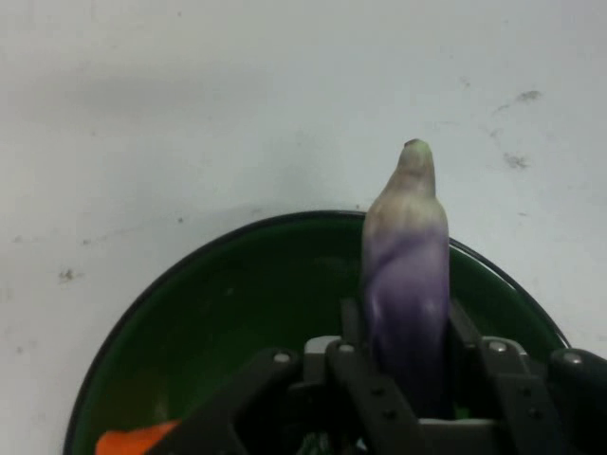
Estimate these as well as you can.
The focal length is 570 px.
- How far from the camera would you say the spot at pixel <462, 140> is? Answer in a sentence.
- The estimated depth of the spot at pixel <462, 140> from the camera is 11.7 in.
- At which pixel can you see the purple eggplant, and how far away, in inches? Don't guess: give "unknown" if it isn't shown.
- <406, 285>, 6.0 in
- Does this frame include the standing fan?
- no
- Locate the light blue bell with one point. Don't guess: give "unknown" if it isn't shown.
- unknown
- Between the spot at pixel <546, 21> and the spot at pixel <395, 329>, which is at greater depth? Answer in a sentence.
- In this photo, of the spot at pixel <546, 21> and the spot at pixel <395, 329>, the more distant one is the spot at pixel <546, 21>.
